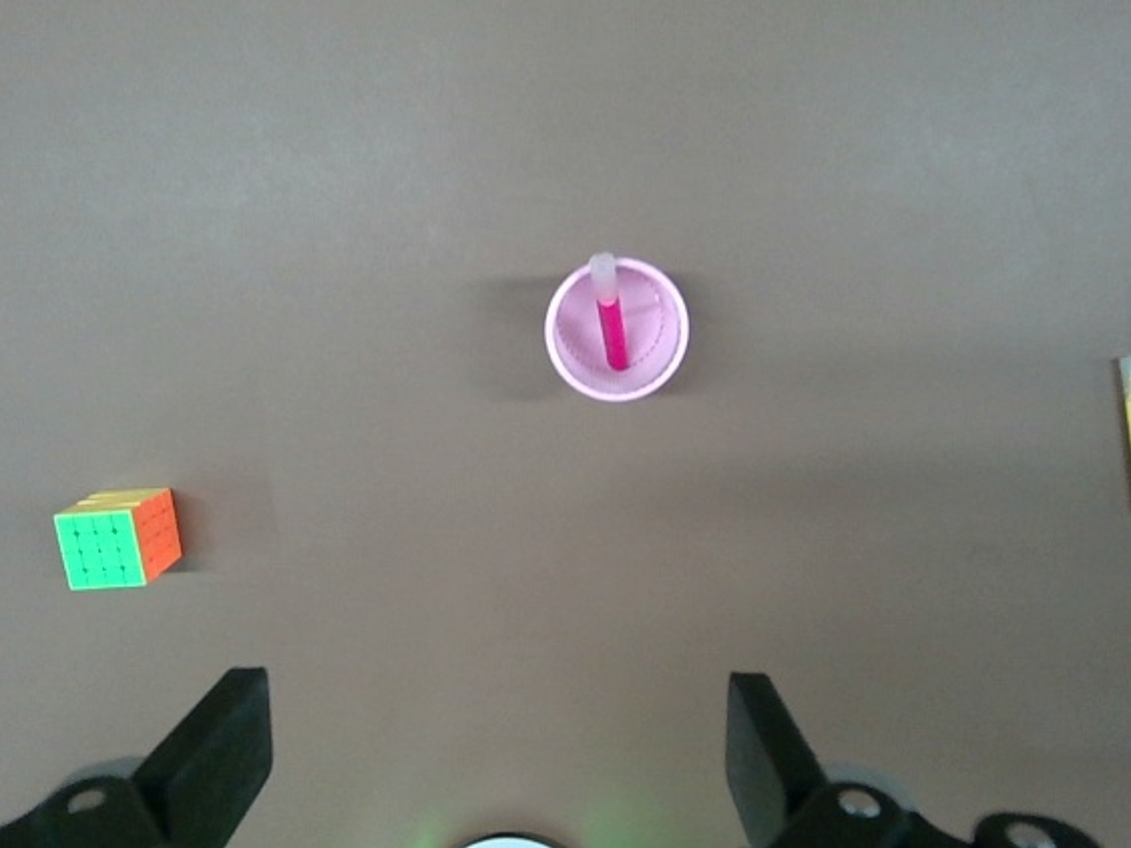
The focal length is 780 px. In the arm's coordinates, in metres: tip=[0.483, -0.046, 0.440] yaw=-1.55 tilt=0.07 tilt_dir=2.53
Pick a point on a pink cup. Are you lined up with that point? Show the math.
Pink cup: at (643, 312)
Spot straight below the gripper: (559, 422)
Offset right in the picture ~ 0.065 m
Offset up in the picture ~ 0.084 m
Picture right, in the arm's axes = (cos(yaw), sin(yaw)) = (cos(-1.55), sin(-1.55)) = (0.021, -1.000)
Picture up, in the arm's axes = (-sin(yaw), cos(yaw)) = (1.000, 0.021)
Move = offset right * picture right + offset up * picture up = 0.065 * (0.021, -1.000) + 0.084 * (1.000, 0.021) = (0.085, -0.063) m
New position = tip + move = (0.483, -0.046) + (0.085, -0.063) = (0.568, -0.109) m
Length of the move = sqrt(0.085**2 + (-0.063)**2) = 0.106 m
Lined up (within 0.02 m)? 0.106 >= 0.02, so no
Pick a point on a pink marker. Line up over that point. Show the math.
Pink marker: at (603, 266)
Spot straight below the gripper: (559, 422)
Offset right in the picture ~ 0.032 m
Offset up in the picture ~ 0.112 m
Picture right, in the arm's axes = (cos(yaw), sin(yaw)) = (cos(-1.55), sin(-1.55)) = (0.021, -1.000)
Picture up, in the arm's axes = (-sin(yaw), cos(yaw)) = (1.000, 0.021)
Move = offset right * picture right + offset up * picture up = 0.032 * (0.021, -1.000) + 0.112 * (1.000, 0.021) = (0.113, -0.030) m
New position = tip + move = (0.483, -0.046) + (0.113, -0.030) = (0.596, -0.076) m
Length of the move = sqrt(0.113**2 + (-0.030)**2) = 0.117 m
Lined up before the move (within 0.02 m)? 0.117 >= 0.02, so no
